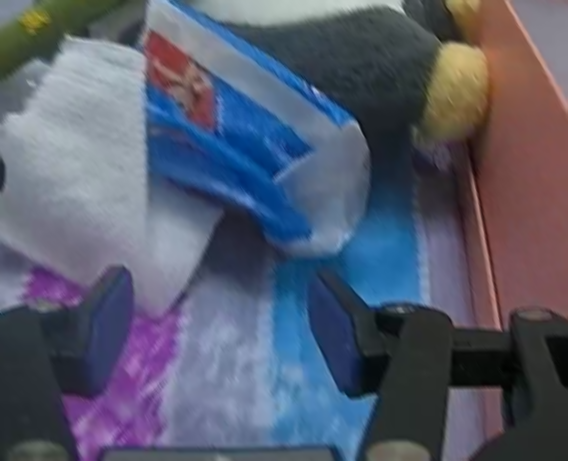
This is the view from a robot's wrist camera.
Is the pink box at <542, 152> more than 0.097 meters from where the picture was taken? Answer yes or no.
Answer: yes
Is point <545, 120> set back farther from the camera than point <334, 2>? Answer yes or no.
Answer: no
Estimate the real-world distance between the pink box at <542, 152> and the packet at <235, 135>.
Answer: roughly 0.139 meters
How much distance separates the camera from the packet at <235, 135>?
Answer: roughly 0.283 meters
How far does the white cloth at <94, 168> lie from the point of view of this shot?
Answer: roughly 0.256 meters
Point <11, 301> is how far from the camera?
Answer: roughly 0.267 meters
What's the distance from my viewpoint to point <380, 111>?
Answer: roughly 0.291 meters
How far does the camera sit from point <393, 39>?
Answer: roughly 0.293 meters
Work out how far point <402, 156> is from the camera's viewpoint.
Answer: roughly 0.365 meters
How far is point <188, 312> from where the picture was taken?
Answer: roughly 0.272 meters
